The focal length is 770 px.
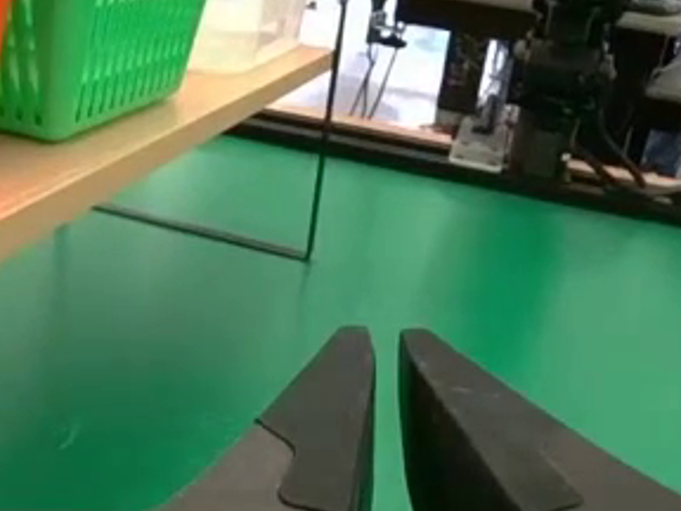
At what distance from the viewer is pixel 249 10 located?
1.294 feet

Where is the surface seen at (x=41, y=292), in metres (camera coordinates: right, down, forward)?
(-0.187, 0.023, 0.469)

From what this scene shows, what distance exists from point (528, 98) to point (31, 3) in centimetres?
57.1

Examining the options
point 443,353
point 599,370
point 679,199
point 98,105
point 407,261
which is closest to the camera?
point 443,353

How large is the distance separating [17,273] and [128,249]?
0.266ft

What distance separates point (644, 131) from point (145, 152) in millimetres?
907

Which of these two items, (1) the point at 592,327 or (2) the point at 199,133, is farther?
(1) the point at 592,327

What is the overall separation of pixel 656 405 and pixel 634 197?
13.81 inches

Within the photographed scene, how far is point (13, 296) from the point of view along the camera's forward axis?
45.8 cm

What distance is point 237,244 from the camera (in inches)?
22.47

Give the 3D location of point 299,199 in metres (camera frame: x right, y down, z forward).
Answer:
(-0.038, -0.049, 0.676)

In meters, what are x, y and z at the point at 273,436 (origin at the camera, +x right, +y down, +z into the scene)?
(-0.006, 0.017, 0.072)

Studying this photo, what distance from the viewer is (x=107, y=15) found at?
0.257m

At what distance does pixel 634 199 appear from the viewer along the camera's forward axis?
2.457ft

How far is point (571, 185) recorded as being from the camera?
29.94 inches

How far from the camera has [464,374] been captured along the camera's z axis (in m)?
0.088

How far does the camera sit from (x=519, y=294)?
0.558 metres

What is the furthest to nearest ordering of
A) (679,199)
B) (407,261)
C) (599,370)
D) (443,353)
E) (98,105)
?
(679,199), (407,261), (599,370), (98,105), (443,353)

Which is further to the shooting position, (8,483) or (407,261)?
(407,261)

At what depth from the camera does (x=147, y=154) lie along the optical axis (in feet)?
0.925

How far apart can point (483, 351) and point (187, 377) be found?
0.597 ft

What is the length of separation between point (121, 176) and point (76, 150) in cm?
1.8
